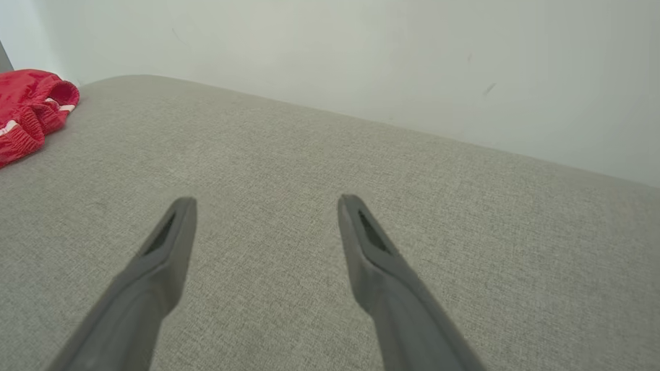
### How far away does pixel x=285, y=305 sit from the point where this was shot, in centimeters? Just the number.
19.0

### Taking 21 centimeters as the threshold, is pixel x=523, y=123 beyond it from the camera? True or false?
true

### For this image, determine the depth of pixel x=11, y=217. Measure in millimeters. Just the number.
240

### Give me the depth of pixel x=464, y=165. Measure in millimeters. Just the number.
312

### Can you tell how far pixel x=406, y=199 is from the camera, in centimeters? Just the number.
26.7

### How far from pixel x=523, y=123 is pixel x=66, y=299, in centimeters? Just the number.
53.6

